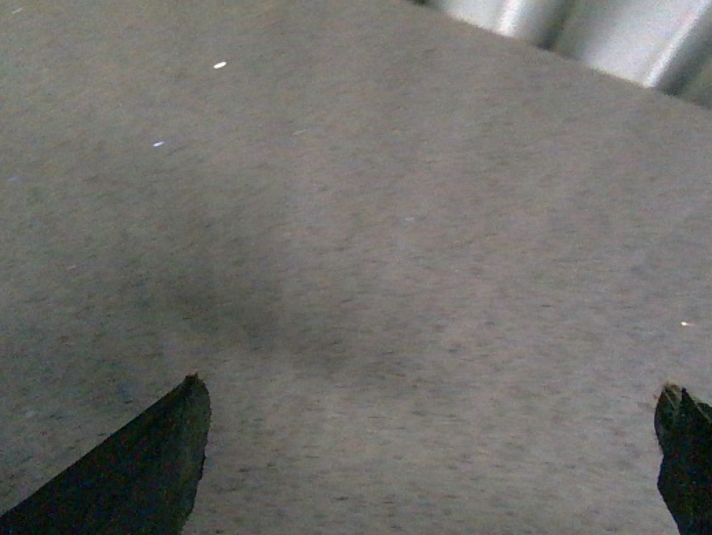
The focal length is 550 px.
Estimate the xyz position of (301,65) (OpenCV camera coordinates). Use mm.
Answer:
(-43, -162, 446)

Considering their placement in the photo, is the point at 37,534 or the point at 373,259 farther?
the point at 373,259

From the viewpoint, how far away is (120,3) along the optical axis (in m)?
0.458

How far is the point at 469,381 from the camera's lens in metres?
0.300

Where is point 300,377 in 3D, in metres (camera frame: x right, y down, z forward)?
(-0.029, 0.057, 0.286)

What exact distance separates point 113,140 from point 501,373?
28.7 cm

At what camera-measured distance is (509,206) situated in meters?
0.386

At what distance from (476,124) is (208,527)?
0.342m

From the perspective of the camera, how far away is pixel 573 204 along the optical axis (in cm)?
39.8

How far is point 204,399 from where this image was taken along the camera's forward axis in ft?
0.321

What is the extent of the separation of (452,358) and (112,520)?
0.252 meters

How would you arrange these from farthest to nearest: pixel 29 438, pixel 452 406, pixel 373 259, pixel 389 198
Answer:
pixel 389 198
pixel 373 259
pixel 452 406
pixel 29 438

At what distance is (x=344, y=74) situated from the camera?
44.7cm

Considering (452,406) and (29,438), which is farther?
(452,406)

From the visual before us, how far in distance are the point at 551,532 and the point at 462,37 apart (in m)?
0.425

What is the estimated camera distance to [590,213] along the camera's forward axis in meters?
0.395

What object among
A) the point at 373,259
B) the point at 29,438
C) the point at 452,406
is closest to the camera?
the point at 29,438

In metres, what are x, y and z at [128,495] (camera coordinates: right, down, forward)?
(-0.030, 0.030, 0.073)

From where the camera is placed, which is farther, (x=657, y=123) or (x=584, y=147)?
(x=657, y=123)

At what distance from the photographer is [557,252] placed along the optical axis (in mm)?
367

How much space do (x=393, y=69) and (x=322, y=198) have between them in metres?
0.166

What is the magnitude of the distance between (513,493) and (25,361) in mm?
248

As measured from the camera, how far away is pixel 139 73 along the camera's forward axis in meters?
0.411
